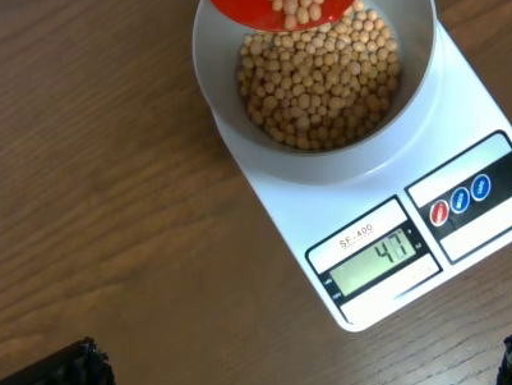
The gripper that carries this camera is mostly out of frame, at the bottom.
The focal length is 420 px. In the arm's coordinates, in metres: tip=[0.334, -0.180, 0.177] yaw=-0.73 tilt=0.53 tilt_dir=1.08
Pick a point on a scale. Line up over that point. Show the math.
Scale: at (291, 214)
Where the gripper would land: (339, 295)
Offset right in the image ~ -0.030 m
Offset up in the image ~ 0.050 m
Image right, in the arm's axes = (cos(yaw), sin(yaw)) = (cos(-0.73), sin(-0.73)) = (0.745, -0.667)
Image up, in the arm's axes = (-sin(yaw), cos(yaw)) = (0.667, 0.745)
Move = offset right * image right + offset up * image up = -0.030 * (0.745, -0.667) + 0.050 * (0.667, 0.745) = (0.011, 0.057) m
Target = tip + move = (0.334, -0.180) + (0.011, 0.057) = (0.345, -0.123) m
Length of the move = sqrt(0.011**2 + 0.057**2) = 0.058 m
Lined up before moving (within 0.02 m)? 0.058 >= 0.02, so no
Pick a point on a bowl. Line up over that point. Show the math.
Bowl: at (416, 82)
Where the gripper would land: (339, 295)
Offset right in the image ~ 0.039 m
Offset up in the image ~ 0.109 m
Image right, in the arm's axes = (cos(yaw), sin(yaw)) = (cos(-0.73), sin(-0.73)) = (0.745, -0.667)
Image up, in the arm's axes = (-sin(yaw), cos(yaw)) = (0.667, 0.745)
Move = offset right * image right + offset up * image up = 0.039 * (0.745, -0.667) + 0.109 * (0.667, 0.745) = (0.102, 0.055) m
Target = tip + move = (0.334, -0.180) + (0.102, 0.055) = (0.436, -0.125) m
Length of the move = sqrt(0.102**2 + 0.055**2) = 0.116 m
Lined up before moving (within 0.02 m)? 0.116 >= 0.02, so no
